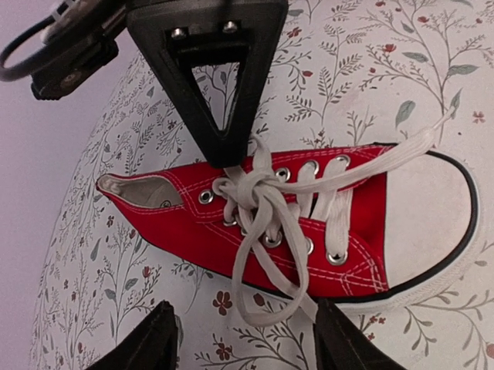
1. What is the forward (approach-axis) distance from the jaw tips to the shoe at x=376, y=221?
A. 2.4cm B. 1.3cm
A
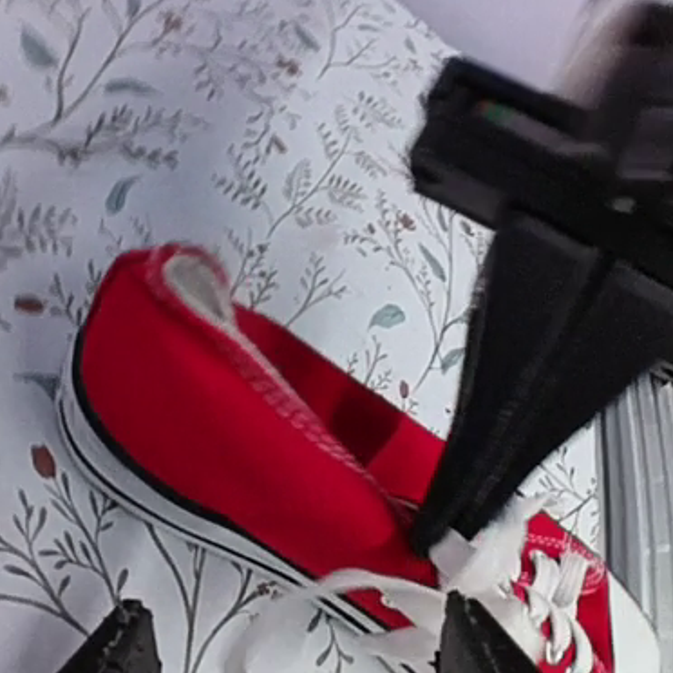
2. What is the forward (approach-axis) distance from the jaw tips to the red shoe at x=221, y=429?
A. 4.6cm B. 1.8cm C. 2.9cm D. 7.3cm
A
